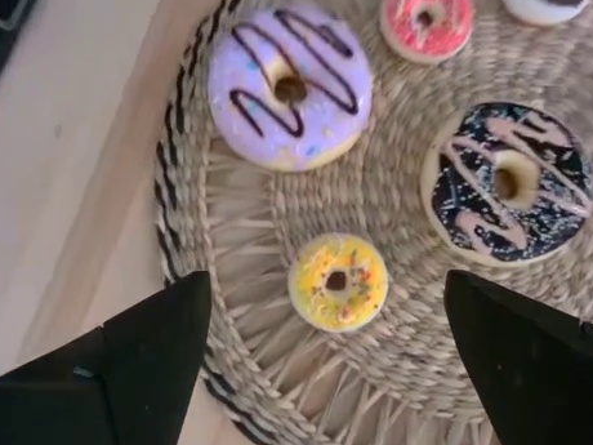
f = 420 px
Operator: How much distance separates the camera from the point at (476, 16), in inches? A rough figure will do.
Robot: 9in
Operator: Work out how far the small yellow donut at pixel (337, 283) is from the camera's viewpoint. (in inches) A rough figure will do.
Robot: 8in
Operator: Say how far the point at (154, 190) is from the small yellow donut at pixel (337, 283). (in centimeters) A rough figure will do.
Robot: 11cm
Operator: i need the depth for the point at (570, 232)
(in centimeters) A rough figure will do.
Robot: 20cm
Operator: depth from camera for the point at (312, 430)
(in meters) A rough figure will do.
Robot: 0.21m
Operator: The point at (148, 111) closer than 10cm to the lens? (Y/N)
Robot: N
